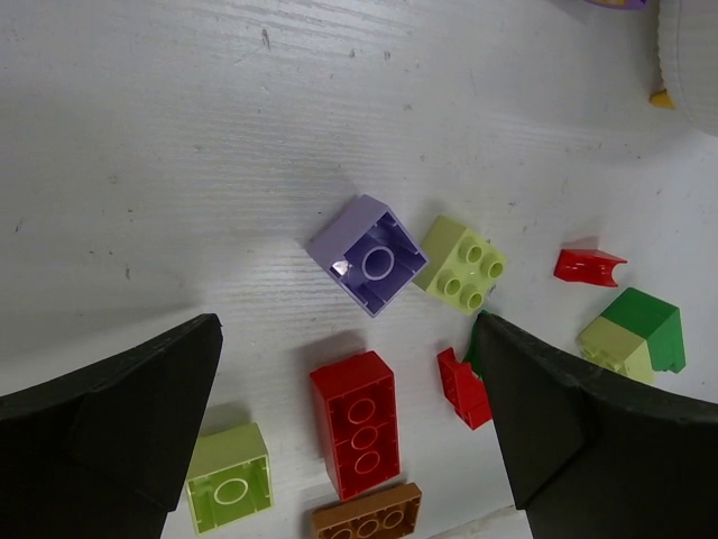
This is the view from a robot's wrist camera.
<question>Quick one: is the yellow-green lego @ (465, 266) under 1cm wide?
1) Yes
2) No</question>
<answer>2</answer>
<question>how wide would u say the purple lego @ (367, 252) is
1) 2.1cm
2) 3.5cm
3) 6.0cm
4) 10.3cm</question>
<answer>2</answer>
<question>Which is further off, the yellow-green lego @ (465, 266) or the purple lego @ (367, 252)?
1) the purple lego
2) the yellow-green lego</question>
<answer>2</answer>
